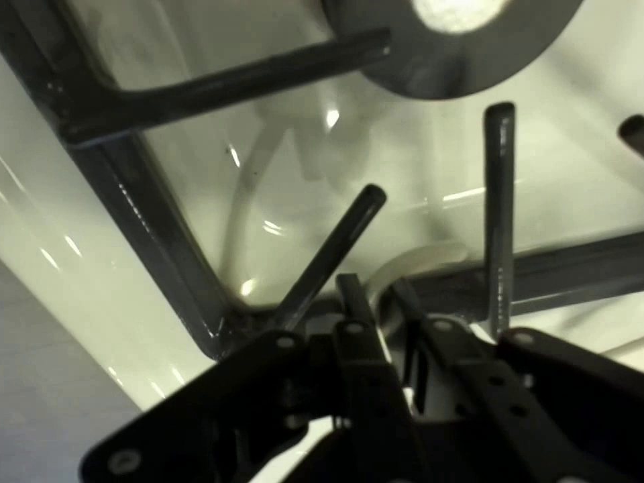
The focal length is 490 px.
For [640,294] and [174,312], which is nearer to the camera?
[174,312]

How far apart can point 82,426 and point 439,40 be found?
198.4cm

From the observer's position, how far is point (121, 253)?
0.557 ft

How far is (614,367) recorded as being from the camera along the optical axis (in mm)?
114

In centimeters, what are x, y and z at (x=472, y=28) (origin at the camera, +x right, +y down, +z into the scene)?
(3.9, -5.5, 13.2)

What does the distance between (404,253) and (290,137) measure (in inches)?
2.87

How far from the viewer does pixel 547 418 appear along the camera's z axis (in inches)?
3.57

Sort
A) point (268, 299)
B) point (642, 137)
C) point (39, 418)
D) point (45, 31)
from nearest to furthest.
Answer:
point (45, 31)
point (642, 137)
point (268, 299)
point (39, 418)

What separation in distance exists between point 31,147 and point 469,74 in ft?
0.420

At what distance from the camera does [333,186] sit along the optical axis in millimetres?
190

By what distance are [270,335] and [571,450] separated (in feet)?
0.218

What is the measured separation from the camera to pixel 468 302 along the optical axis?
0.667 ft

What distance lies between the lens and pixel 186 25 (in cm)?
14.3

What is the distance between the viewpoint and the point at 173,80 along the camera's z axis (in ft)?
0.501

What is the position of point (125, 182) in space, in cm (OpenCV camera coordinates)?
(-6.1, -1.8, 14.8)

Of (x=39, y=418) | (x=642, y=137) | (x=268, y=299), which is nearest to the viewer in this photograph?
(x=642, y=137)

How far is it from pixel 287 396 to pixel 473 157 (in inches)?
4.59

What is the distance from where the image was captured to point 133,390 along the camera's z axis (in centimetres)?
21.9

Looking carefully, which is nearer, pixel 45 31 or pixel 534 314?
pixel 45 31

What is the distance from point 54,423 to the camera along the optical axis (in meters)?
1.703

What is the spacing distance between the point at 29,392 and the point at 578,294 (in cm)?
180.1

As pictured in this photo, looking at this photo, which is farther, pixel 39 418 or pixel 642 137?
pixel 39 418

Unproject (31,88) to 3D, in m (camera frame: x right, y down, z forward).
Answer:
(-0.077, -0.041, 0.126)
